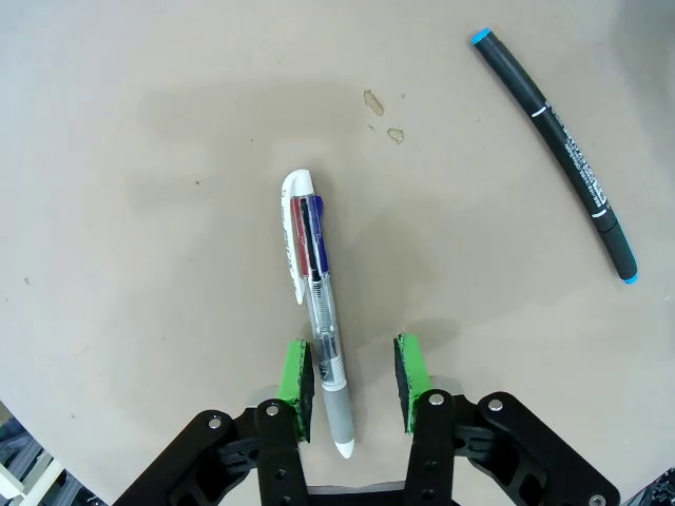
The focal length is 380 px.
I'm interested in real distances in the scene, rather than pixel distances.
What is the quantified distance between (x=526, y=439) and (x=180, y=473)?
0.291 feet

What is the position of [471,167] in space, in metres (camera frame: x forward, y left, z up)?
(0.136, -0.051, 0.034)

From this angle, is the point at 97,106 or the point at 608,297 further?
the point at 608,297

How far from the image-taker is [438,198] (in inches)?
5.52

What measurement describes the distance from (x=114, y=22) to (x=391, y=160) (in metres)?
0.126

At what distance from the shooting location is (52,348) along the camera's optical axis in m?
0.169

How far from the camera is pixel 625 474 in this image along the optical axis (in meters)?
0.216

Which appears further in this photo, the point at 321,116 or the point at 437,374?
the point at 437,374

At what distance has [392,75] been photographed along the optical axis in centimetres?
12.5

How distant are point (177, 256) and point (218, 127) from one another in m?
0.056

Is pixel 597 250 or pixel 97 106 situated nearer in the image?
pixel 97 106

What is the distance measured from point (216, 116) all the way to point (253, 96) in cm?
1.6

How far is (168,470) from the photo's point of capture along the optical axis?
0.259 ft

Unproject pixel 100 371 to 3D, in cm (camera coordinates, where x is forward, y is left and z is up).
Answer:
(17.3, 12.8, -6.1)

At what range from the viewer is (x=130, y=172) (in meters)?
0.136

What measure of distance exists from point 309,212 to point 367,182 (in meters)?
0.024

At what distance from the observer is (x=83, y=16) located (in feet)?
0.365

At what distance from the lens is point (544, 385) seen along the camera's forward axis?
17.3 cm

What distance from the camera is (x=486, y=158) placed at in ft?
0.441

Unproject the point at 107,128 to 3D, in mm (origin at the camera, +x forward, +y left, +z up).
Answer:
(130, 93, 53)

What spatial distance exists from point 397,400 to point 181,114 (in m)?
0.157
